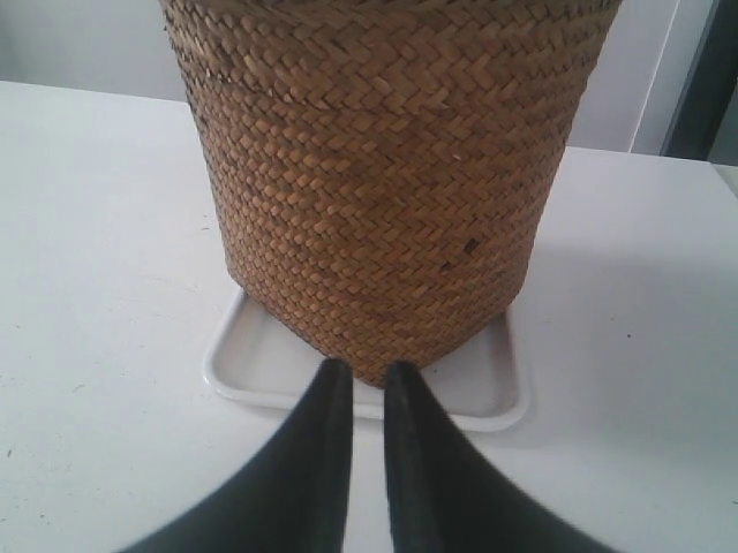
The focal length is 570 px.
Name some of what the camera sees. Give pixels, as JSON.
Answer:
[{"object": "tray", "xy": [248, 362]}, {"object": "basket", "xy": [382, 173]}]

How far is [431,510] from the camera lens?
0.067m

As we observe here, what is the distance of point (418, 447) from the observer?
0.271 ft

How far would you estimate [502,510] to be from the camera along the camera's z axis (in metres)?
0.067

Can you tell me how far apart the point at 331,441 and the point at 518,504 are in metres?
0.028

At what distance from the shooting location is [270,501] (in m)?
0.069

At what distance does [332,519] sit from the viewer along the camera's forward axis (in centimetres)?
8.0

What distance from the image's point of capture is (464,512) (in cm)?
6.6

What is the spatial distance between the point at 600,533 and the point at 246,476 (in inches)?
9.06

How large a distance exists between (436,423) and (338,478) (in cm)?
1.7

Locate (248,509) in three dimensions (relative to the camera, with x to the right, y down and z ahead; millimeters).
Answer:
(-14, 30, 67)

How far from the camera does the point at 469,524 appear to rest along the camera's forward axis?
0.208 ft

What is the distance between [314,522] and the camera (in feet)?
0.210

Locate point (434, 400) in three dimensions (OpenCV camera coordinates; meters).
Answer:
(0.011, 0.026, 0.098)
